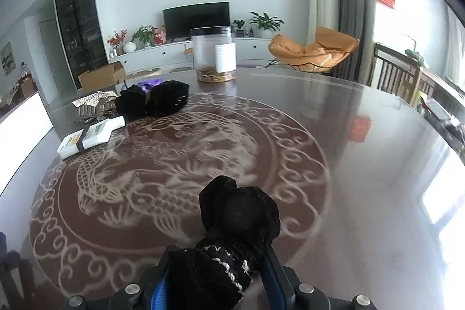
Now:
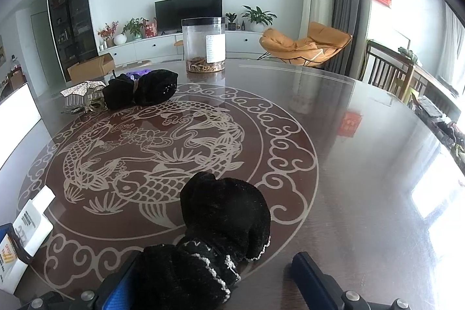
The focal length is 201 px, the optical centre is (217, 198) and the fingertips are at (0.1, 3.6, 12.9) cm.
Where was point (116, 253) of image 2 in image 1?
[131, 264]
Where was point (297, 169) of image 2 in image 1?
[309, 181]
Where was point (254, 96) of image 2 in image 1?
[265, 106]
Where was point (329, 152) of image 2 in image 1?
[340, 159]
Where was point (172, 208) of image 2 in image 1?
[186, 221]
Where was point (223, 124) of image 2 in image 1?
[235, 135]
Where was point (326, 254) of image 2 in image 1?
[336, 268]
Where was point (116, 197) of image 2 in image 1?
[130, 209]
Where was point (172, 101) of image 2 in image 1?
[184, 112]
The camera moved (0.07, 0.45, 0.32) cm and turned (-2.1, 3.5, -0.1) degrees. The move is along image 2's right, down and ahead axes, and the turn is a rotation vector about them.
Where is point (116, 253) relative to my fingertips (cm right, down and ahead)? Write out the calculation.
Match in image 1: (131, 264)
Lens distortion: too large to triangulate
Depth by eye ≈ 12.3 cm
Right of the camera ≈ -7.0 cm
Down from the camera ≈ 3.8 cm
From the fingertips = (right, down, depth) − fingertips = (-7.0, 3.8, 12.3) − (0.1, 3.6, 12.9) = (-7.1, 0.2, -0.6) cm
Between the fingers? no
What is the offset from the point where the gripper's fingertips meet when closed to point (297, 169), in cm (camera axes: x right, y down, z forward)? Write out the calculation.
Match in image 1: (309, 181)
Lens distortion: small
With the camera's turn undone = (309, 181) rotated by (2.1, -3.5, 0.1) degrees = (295, 174)
Disparity in y = 174 − 169 = 5 px, too small to triangulate
Depth by eye ≈ 17.0 cm
Right of the camera ≈ 7.2 cm
Down from the camera ≈ -2.6 cm
From the fingertips = (right, down, depth) − fingertips = (7.2, -2.6, 17.0) − (0.1, 3.6, 12.9) = (7.1, -6.2, 4.1) cm
Between the fingers? no
